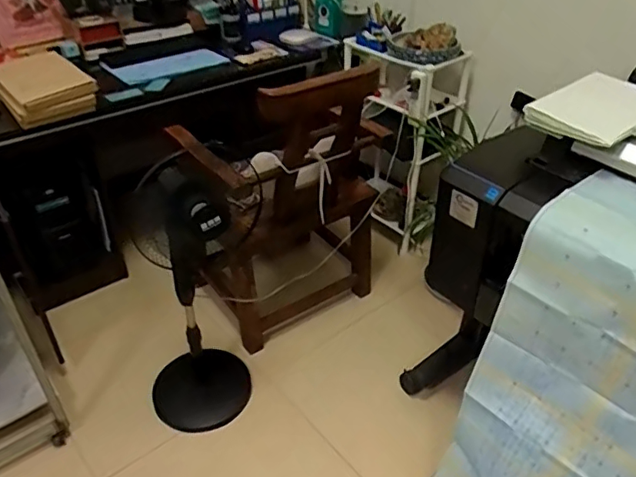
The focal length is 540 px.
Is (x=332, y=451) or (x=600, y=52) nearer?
(x=332, y=451)

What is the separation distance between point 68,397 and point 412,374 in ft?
3.77

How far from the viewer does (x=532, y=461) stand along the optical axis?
1265 millimetres

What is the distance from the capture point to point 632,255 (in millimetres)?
1033

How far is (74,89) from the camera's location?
1.65 metres

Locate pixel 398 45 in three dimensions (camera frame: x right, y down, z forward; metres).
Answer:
(0.286, -0.683, 1.927)

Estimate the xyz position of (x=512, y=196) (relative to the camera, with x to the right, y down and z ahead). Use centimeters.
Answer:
(43.0, -9.3, 120.1)

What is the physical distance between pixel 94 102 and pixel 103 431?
41.58 inches

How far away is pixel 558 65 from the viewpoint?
1914mm

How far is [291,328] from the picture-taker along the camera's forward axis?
6.608 feet

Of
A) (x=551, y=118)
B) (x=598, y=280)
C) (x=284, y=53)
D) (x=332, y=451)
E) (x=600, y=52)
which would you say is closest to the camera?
(x=598, y=280)

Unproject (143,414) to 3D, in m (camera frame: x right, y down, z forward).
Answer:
(-0.573, 0.577, 1.786)

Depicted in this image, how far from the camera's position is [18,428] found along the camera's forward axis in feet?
5.63

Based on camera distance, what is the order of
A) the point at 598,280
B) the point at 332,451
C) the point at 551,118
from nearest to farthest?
the point at 598,280 < the point at 551,118 < the point at 332,451

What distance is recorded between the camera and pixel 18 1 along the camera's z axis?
1.61m

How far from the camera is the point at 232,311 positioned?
188.6 centimetres

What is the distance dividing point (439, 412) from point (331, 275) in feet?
1.99

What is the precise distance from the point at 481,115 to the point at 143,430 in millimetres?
1647

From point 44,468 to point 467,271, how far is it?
54.42 inches

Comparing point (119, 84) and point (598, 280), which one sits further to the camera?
point (119, 84)

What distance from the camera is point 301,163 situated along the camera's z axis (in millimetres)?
1585

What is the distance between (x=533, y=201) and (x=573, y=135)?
0.19 m

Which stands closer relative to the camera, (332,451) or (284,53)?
(332,451)
